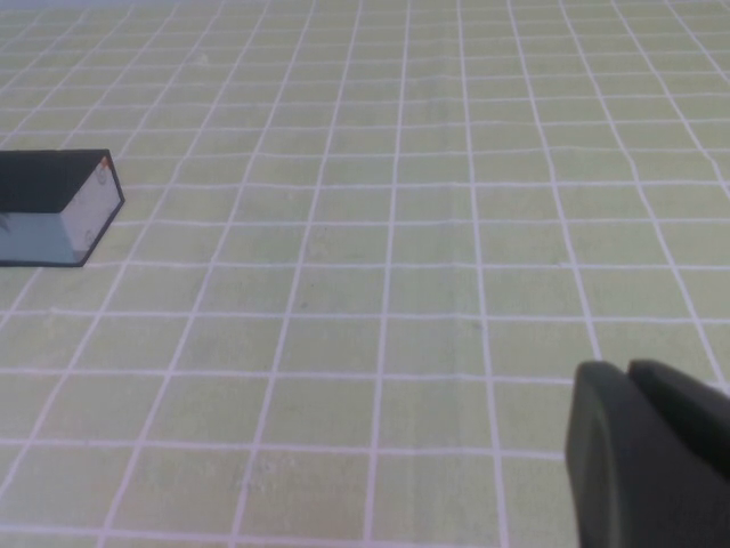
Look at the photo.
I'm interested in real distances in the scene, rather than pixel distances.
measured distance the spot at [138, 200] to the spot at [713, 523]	16.7 inches
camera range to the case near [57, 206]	14.4 inches
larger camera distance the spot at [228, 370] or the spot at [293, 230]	the spot at [293, 230]
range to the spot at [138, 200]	17.5 inches
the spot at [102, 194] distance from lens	16.1 inches
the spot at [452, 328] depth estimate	13.3 inches
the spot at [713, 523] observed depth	2.7 inches
